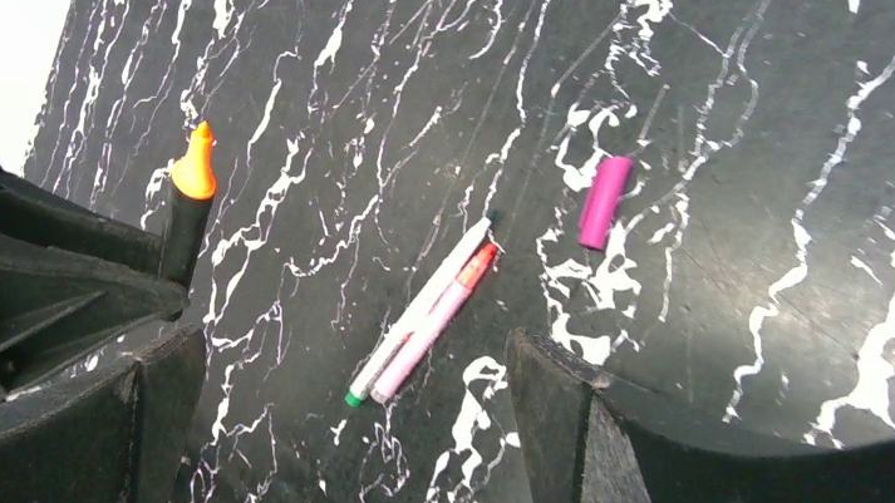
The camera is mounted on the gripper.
Query: Would the gripper be moving away from the magenta cap near (611, 174) if it shifted to the right? Yes or no?
Result: No.
Query: Would the orange cap near (193, 174) be close enough for the gripper if its fingertips can move just 3 in? Yes or no?
Result: No.
Query: Would the fingertips move past the magenta cap near (611, 174) with the gripper advancing 3 in? Yes or no?
Result: No.
